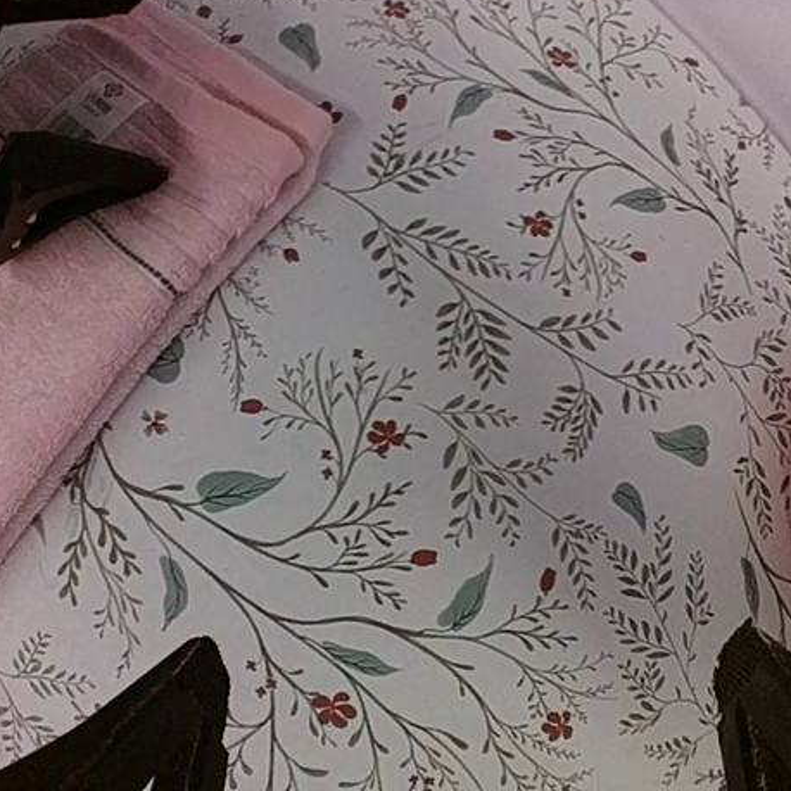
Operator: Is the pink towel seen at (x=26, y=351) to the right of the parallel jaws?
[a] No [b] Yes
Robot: a
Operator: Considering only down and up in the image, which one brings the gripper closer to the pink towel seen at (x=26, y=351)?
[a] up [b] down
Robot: a
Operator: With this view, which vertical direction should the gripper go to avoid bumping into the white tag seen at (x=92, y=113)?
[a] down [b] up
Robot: a
